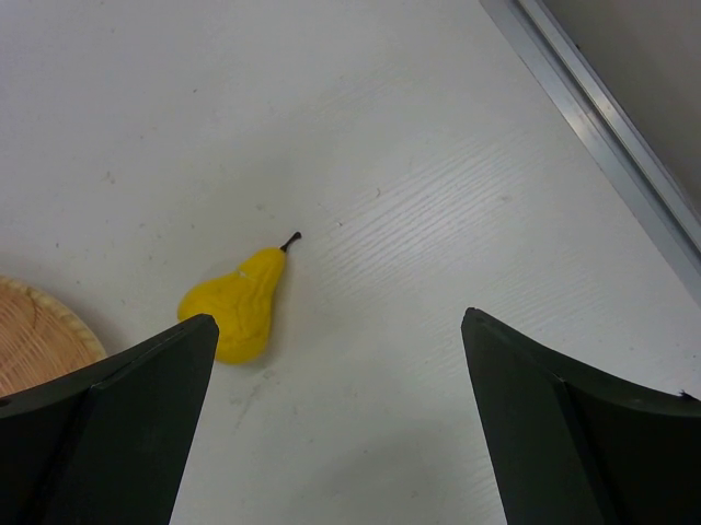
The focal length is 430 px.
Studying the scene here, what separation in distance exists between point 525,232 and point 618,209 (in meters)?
0.063

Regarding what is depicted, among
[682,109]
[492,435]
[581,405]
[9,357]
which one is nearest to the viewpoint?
[581,405]

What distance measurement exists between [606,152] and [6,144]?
51.5 cm

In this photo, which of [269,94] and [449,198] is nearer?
[449,198]

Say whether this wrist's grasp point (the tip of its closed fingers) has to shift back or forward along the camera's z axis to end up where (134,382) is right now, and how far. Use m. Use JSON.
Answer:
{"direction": "back", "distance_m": 0.054}

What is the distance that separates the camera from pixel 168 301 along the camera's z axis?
350 millimetres

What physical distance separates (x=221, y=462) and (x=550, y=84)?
38.0cm

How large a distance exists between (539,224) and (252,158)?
0.738 ft

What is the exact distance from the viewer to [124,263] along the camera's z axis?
361 mm

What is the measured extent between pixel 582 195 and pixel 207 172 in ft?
0.941

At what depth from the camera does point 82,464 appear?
77 mm

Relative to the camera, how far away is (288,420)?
0.322 m

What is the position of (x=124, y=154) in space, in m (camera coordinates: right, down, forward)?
(-0.198, -0.097, 0.371)

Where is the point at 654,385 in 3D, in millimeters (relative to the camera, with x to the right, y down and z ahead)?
(198, 78, 279)

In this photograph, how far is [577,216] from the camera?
29.8 centimetres

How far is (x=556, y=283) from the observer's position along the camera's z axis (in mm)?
296

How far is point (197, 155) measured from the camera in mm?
358

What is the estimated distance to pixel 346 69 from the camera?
0.340m

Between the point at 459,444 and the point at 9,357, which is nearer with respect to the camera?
the point at 459,444

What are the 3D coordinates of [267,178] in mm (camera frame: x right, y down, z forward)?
(-67, -70, 344)

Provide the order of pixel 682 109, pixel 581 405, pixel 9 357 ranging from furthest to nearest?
pixel 9 357
pixel 682 109
pixel 581 405

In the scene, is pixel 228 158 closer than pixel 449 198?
No

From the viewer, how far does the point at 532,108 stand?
0.310 metres

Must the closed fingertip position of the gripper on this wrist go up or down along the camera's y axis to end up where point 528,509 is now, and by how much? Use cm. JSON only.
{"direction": "down", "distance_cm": 3.4}

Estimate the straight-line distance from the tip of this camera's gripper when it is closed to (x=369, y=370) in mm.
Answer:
176

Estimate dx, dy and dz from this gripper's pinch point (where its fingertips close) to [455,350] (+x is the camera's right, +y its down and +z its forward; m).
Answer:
(0.078, 0.040, 0.156)

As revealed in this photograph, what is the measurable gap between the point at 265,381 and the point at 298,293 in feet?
0.234
